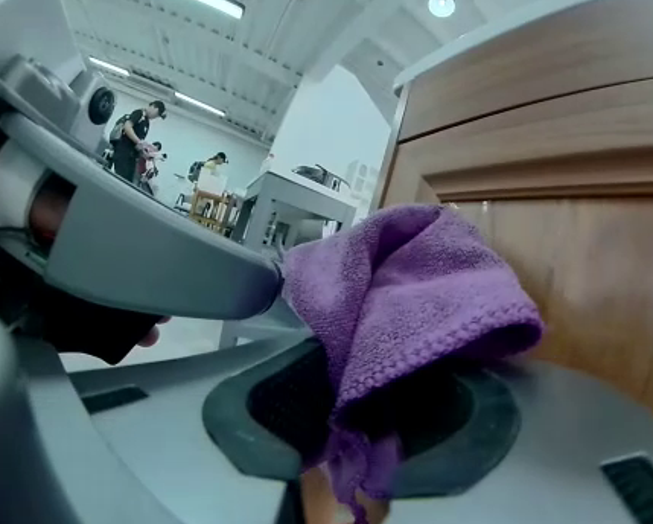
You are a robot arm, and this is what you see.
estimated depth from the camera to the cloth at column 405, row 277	0.09 meters.
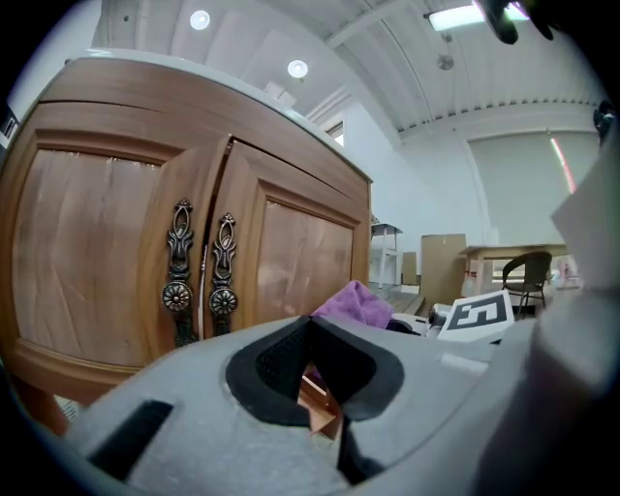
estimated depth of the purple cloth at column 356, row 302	0.17 meters.
